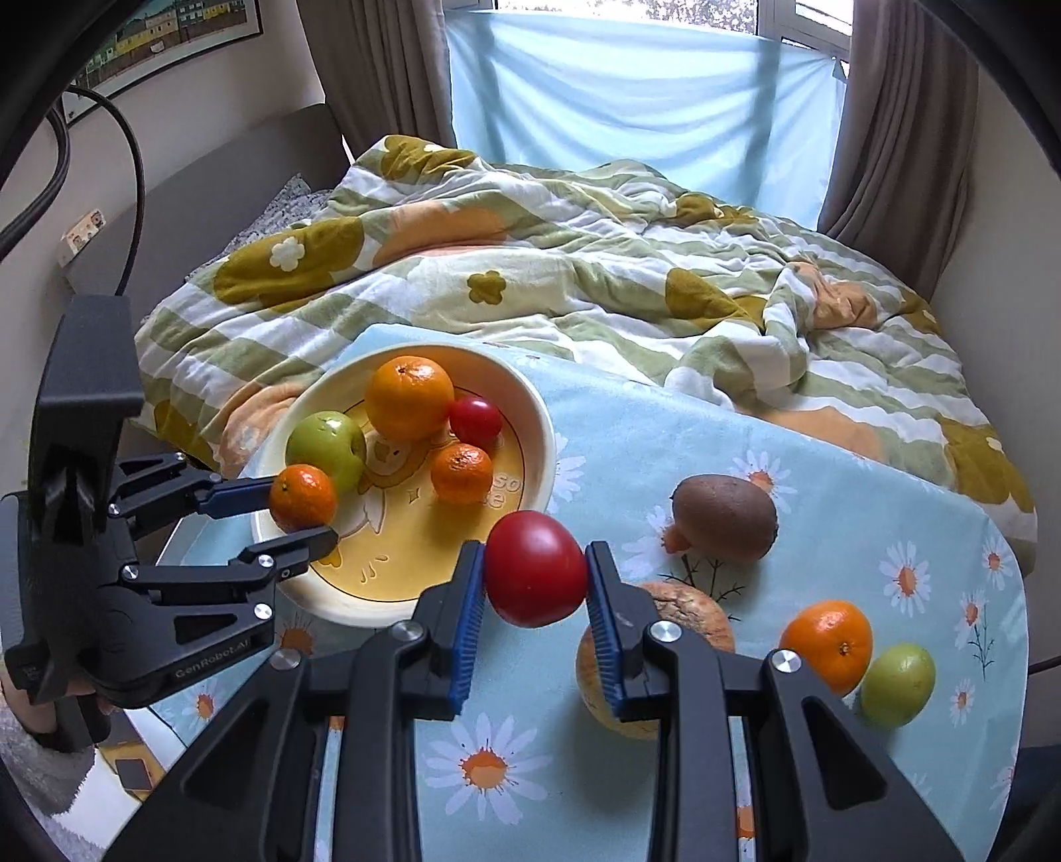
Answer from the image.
<question>Suppose a pointer is wrongly resting on the kiwi instead of the red tomato near (535, 568). To fix it, should it slide right or left in the picture?</question>
<answer>left</answer>
<question>When rendering a z-buffer whose values increase with distance from the camera, which has the smaller value, the red tomato near (535, 568) or the kiwi?</question>
<answer>the red tomato</answer>
<question>If pixel size alone were used to judge real size, would that method underestimate or overestimate the red tomato near (535, 568) relative to the kiwi?</question>
<answer>overestimate</answer>
<question>Slicing the image top to bottom at a point between the red tomato near (535, 568) and the kiwi, would the red tomato near (535, 568) be in the left or right half?</question>
<answer>left</answer>
